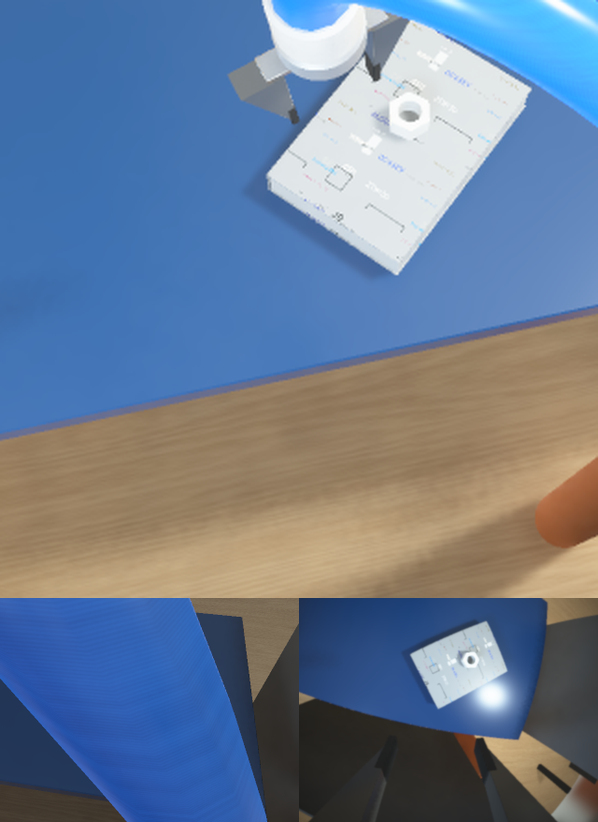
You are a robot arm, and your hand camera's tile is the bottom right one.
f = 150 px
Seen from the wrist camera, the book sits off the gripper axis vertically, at 11 millimeters up.
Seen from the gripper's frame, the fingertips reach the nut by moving 95 millimeters right, 40 millimeters up and 296 millimeters forward.
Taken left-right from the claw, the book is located 34 millimeters right.
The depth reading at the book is 381 millimeters.
